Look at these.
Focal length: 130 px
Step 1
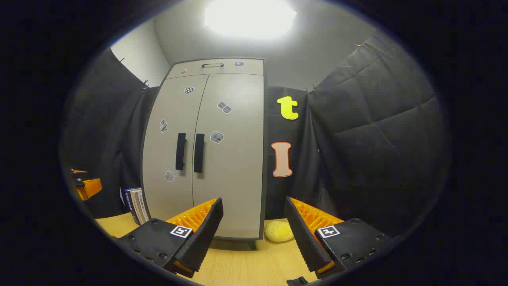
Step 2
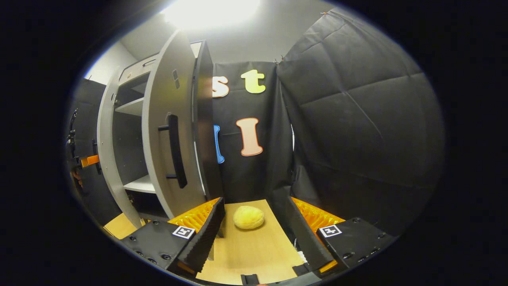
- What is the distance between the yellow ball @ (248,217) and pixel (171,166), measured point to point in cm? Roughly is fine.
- About 53 cm.
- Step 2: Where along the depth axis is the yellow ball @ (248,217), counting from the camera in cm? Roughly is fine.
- About 57 cm.
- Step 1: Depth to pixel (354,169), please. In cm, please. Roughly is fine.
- About 57 cm.
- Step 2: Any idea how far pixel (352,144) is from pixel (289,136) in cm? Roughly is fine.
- About 57 cm.
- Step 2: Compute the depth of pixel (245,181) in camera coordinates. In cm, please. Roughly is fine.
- About 100 cm.
